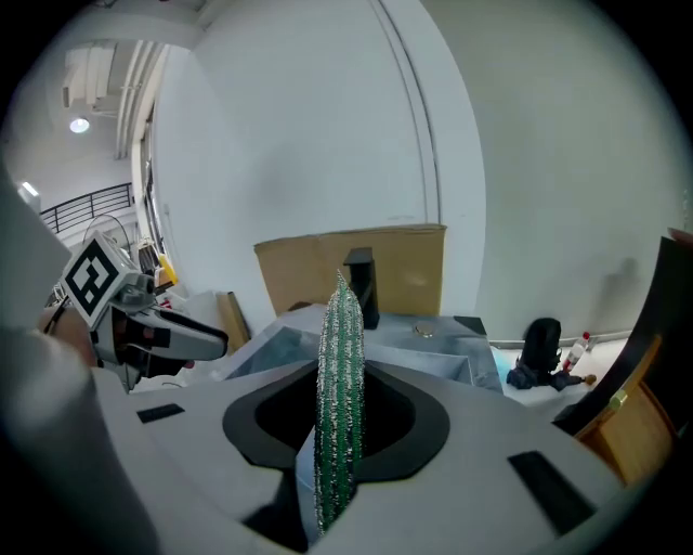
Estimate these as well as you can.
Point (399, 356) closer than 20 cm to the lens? no
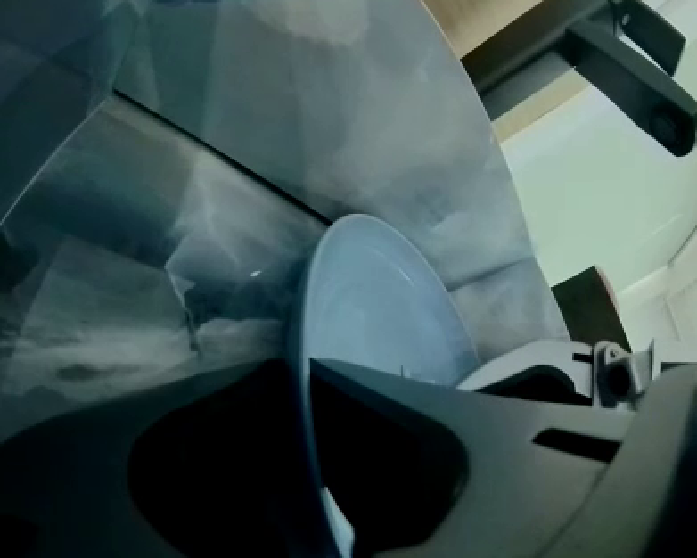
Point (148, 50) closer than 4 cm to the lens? no
